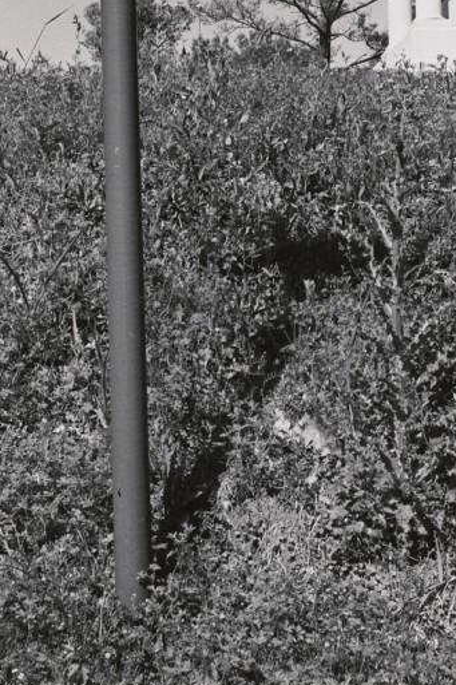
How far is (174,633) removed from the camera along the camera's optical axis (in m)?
2.79

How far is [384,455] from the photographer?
10.5 ft

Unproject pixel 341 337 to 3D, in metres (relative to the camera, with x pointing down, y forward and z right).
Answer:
(-0.02, 4.00, 0.52)

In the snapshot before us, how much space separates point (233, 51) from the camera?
7059mm

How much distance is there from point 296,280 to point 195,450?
1.24m

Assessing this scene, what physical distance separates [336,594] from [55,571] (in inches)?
36.0

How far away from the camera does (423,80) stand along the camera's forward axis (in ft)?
21.9

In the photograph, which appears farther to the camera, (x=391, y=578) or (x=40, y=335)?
(x=40, y=335)

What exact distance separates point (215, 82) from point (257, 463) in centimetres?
257

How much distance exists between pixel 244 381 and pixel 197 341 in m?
0.28

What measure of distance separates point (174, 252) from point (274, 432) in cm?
104

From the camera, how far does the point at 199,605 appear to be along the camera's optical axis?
295 cm

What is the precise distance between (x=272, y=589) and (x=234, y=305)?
1.45m

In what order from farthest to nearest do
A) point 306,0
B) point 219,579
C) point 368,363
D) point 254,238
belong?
point 306,0
point 254,238
point 368,363
point 219,579

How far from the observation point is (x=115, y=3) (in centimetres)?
271

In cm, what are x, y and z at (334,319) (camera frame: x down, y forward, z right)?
(-12, 422, 52)

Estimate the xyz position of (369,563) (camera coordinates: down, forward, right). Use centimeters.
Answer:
(79, 320, 51)

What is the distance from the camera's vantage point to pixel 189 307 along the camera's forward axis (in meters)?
3.99

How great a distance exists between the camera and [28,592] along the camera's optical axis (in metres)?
2.82

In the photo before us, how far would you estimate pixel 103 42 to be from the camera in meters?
2.73

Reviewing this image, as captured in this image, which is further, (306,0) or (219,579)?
(306,0)

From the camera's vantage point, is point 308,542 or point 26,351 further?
point 26,351

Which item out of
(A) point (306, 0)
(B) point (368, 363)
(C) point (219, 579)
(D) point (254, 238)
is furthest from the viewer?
(A) point (306, 0)
